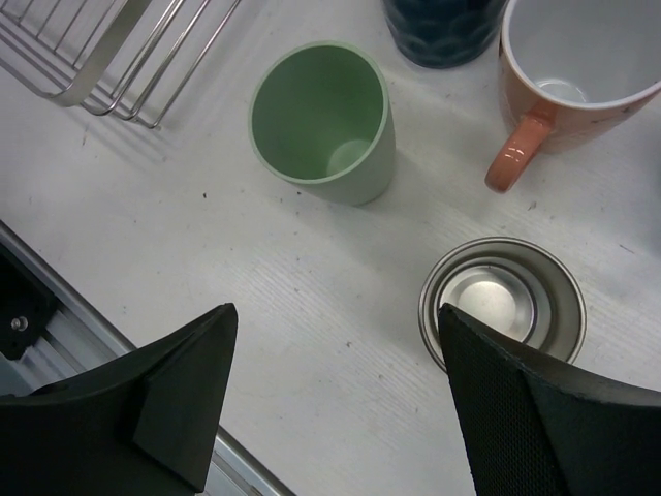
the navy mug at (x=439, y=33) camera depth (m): 0.26
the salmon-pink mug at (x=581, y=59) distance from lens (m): 0.25
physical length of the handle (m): 0.05
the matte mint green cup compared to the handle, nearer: handle
